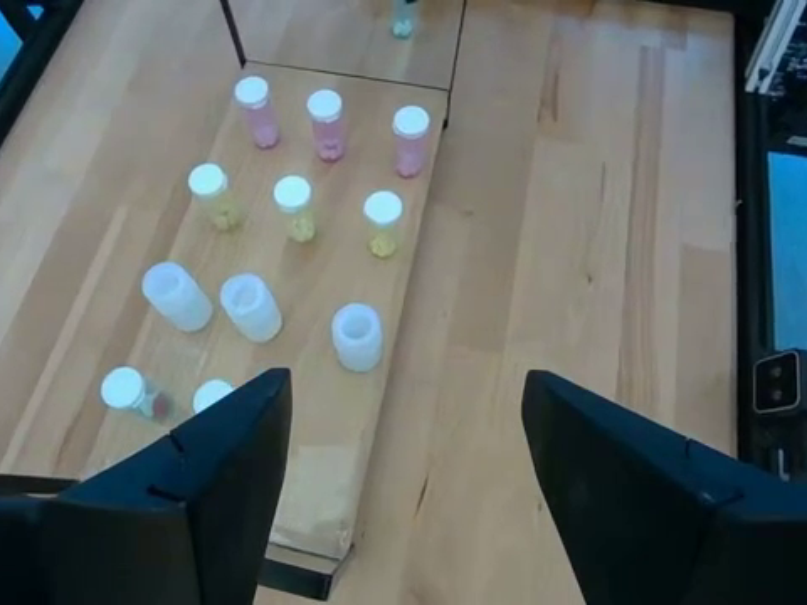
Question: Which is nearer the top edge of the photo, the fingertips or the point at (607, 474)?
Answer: The fingertips.

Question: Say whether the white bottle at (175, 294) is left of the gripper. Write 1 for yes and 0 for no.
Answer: 1

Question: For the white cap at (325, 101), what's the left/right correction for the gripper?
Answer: 3.7 cm to the left.

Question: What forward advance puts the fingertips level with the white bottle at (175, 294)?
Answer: 25.6 cm.

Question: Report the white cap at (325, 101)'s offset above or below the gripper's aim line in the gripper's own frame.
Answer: 6.2 cm up.

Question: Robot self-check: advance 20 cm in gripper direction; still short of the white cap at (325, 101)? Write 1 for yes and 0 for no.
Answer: 1

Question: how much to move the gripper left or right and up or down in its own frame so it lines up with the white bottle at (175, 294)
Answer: 13.6 cm to the left / 6.4 cm down.

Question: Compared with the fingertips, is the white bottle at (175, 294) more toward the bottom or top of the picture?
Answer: Top.

